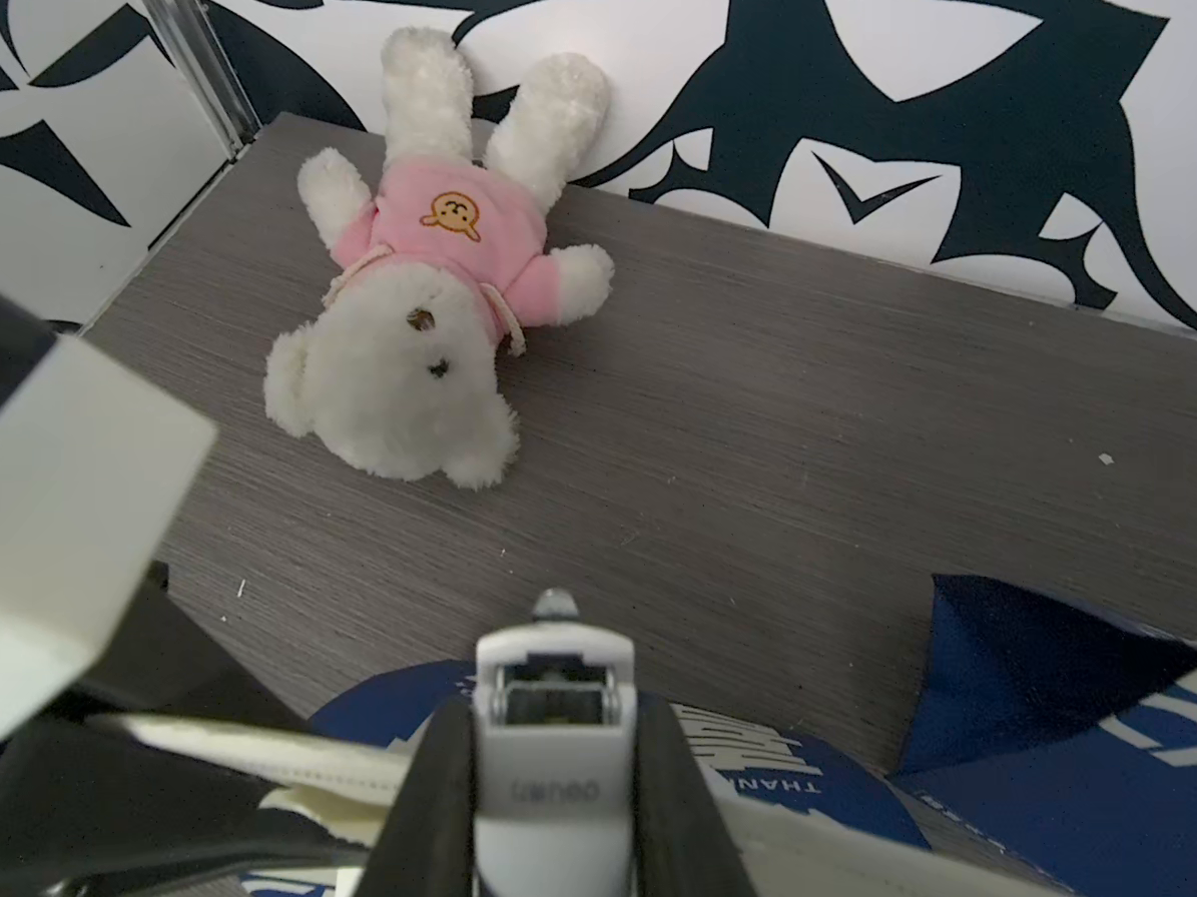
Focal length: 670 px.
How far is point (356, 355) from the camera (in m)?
0.376
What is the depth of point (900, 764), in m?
0.326
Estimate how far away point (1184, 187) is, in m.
0.404
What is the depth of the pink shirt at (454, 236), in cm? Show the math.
Actual size ≈ 13.1 cm
Endpoints: (375, 199), (558, 286)
Apparent size = √((558 − 375)² + (286 − 199)²) = 203 px
Distance = focal length × actual size ÷ apparent size = 670 × 13.1 ÷ 203 = 43.2 cm
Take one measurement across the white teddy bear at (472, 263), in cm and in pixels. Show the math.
Actual size ≈ 19.3 cm
Endpoints: (321, 238), (609, 287)
Apparent size = √((609 − 321)² + (287 − 238)²) = 292 px
